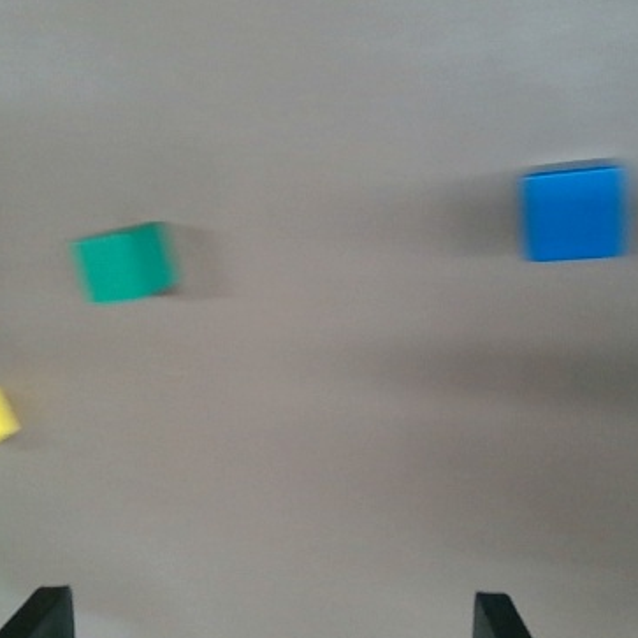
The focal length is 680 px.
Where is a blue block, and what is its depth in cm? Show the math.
Location: (575, 206)
Edges: (522, 216), (626, 209)
Apparent span = sqrt((626 - 522)^2 + (216 - 209)^2) = 104 px
Actual span: about 5.4 cm
Distance from the camera = focal length * actual span / apparent span = 680 * 5.4 / 104 = 35.3 cm
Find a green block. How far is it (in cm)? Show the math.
Location: (127, 262)
Edges: (81, 275), (173, 253)
Apparent span = sqrt((173 - 81)^2 + (275 - 253)^2) = 95 px
Actual span: about 7.1 cm
Distance from the camera = focal length * actual span / apparent span = 680 * 7.1 / 95 = 50.8 cm
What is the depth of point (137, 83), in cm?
48.9
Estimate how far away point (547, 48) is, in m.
0.391
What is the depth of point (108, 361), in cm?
59.2
